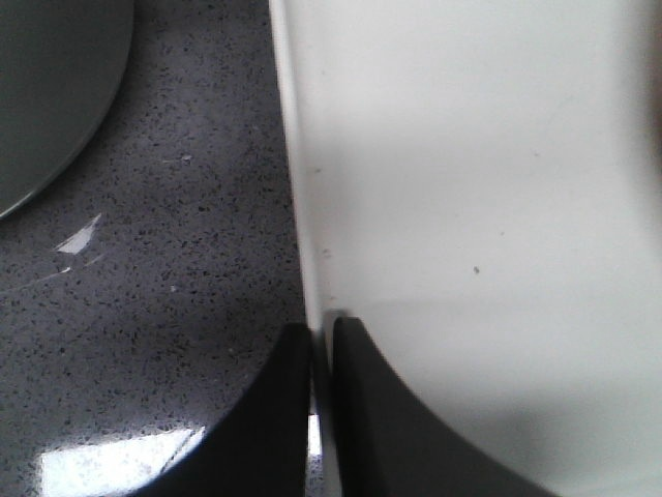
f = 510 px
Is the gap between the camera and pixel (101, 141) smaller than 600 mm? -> yes
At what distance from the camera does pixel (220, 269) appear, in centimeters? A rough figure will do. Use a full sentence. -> Pixel (220, 269) appears at a camera distance of 26 cm.
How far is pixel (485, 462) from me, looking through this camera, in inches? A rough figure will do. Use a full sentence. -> In camera coordinates, pixel (485, 462) has a depth of 3 in.
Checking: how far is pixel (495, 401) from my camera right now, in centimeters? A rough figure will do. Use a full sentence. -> Along the camera's viewing axis, pixel (495, 401) is 14 cm out.
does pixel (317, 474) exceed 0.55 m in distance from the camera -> no
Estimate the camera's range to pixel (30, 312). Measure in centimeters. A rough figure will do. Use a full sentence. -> In this image, the depth of pixel (30, 312) is roughly 24 cm.
